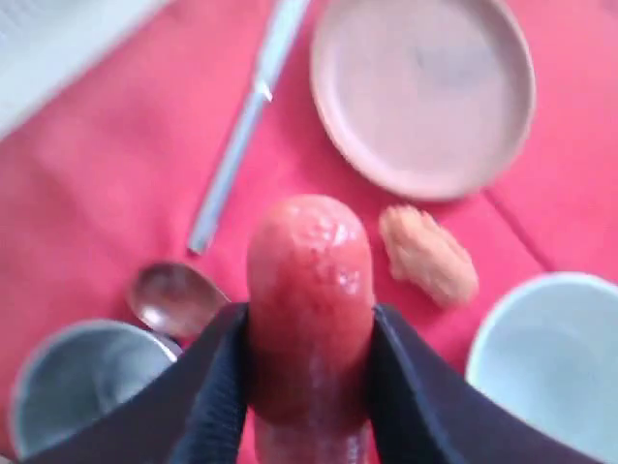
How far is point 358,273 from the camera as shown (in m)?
0.098

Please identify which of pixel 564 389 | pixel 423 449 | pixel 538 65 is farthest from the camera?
pixel 538 65

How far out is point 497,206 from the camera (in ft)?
1.057

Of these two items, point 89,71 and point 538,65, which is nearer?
point 89,71

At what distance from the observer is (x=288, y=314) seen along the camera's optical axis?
9.6cm

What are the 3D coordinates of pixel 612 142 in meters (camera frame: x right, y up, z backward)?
(0.211, 0.062, -0.334)

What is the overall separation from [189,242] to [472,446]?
25.5cm

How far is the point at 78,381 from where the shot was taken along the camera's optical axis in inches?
9.97

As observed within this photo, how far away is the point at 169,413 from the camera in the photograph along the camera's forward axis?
2.81 inches

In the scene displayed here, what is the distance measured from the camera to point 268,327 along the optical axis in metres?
0.099

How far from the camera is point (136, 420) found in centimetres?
7.0

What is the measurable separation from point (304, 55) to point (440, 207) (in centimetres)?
13.7

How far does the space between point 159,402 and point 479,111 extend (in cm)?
29.9

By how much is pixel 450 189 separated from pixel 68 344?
230mm

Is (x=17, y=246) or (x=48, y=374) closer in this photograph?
(x=48, y=374)

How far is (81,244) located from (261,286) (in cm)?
23.0

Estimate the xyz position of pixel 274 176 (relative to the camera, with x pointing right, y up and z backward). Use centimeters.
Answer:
(-2.2, 3.6, -30.9)

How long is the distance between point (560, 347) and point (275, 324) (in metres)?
0.269

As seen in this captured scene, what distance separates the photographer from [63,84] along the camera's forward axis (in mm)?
298

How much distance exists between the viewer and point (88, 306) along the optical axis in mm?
289

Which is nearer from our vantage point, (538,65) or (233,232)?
(233,232)

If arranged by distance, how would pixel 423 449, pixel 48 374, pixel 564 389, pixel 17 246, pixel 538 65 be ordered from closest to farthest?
1. pixel 423 449
2. pixel 48 374
3. pixel 17 246
4. pixel 564 389
5. pixel 538 65

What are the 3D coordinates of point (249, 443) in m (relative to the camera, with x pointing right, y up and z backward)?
(-0.008, -0.027, -0.064)
